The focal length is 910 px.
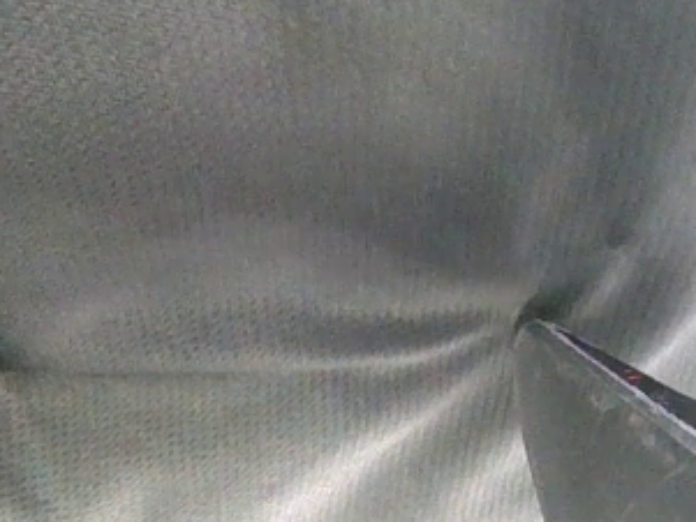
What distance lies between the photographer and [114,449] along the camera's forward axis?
5.75 inches

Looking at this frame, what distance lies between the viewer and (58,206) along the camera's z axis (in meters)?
0.120

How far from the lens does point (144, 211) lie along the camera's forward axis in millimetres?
124

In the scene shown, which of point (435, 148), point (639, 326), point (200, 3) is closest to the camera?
point (200, 3)

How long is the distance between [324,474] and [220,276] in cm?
4.3

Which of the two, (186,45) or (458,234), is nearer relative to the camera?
(186,45)

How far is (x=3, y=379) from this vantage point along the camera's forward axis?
0.141 meters

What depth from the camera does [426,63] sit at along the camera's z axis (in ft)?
0.403

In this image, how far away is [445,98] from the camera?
0.414 feet

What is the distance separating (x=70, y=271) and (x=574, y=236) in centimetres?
7.6

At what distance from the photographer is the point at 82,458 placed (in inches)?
5.75

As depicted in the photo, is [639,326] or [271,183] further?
[639,326]

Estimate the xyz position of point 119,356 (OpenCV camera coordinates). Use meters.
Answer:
(-0.036, 0.015, 0.139)

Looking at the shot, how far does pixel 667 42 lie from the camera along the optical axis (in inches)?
4.98

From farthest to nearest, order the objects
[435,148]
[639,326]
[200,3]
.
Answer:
[639,326], [435,148], [200,3]

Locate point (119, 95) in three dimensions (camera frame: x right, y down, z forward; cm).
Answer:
(-2.9, -2.1, 11.3)

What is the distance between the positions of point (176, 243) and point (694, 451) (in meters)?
0.071

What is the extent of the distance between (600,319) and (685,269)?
1.5cm

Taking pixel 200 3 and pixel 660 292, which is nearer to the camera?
pixel 200 3

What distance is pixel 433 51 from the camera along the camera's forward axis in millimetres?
122

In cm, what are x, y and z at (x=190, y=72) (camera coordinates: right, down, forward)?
(-2.0, -2.4, 11.3)

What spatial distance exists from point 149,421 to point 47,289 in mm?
30

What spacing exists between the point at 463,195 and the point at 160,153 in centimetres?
4.5
